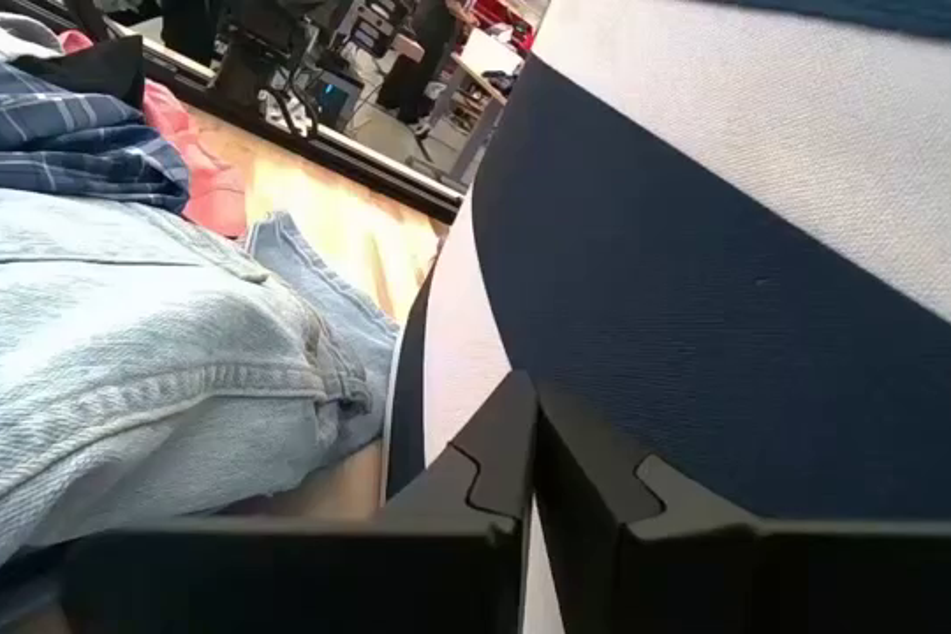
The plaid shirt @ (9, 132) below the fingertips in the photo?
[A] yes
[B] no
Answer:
B
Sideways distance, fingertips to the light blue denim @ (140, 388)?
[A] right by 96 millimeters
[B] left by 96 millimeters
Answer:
B
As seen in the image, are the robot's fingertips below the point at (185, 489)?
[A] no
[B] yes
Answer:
A
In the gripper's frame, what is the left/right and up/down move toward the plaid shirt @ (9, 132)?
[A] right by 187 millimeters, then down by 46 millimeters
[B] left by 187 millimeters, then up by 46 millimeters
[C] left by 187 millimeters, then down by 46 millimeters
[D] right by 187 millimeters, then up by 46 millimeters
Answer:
B
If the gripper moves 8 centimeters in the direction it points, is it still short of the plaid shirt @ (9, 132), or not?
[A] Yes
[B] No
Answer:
A
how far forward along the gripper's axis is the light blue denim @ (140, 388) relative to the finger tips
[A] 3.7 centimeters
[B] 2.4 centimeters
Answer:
A
